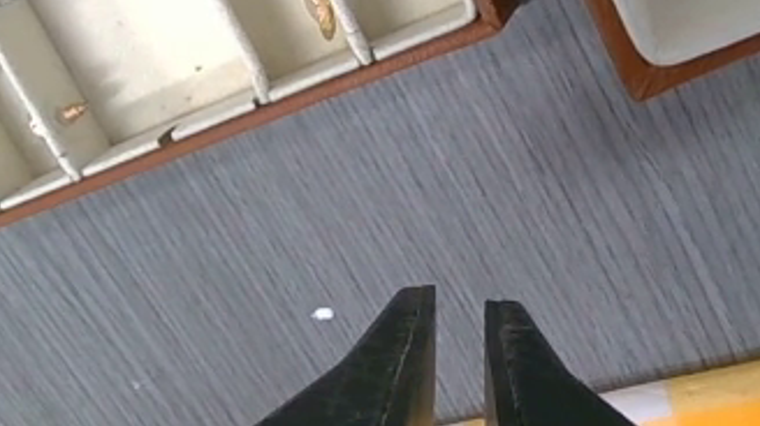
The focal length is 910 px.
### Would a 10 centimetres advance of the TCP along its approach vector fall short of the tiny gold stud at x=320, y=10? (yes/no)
no

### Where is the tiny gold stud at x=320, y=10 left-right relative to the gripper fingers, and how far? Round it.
left: 0.03 metres

